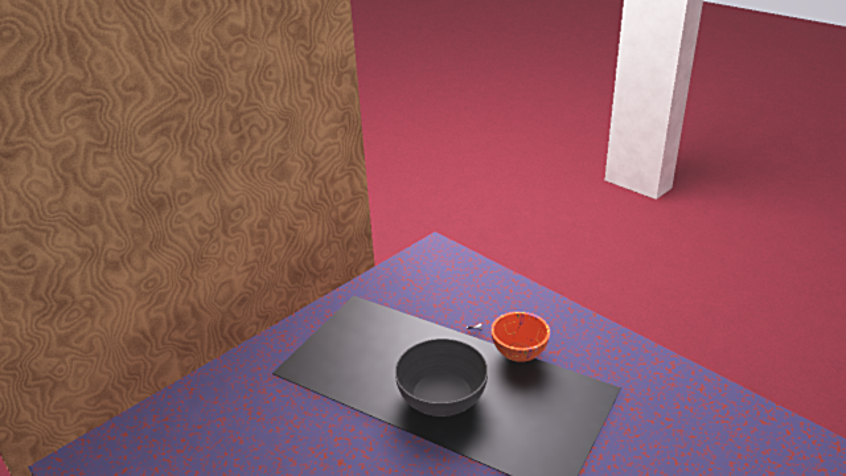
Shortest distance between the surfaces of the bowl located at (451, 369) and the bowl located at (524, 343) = 3.6 centimetres
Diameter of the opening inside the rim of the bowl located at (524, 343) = 7.7 centimetres
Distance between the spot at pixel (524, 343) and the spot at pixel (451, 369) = 12.3 centimetres
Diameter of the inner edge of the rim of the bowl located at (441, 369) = 12.3 centimetres
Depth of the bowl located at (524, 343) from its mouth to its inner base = 4.0 centimetres
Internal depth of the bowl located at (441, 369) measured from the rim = 4.5 centimetres
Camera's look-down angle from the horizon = 33°
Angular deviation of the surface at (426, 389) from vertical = 90°
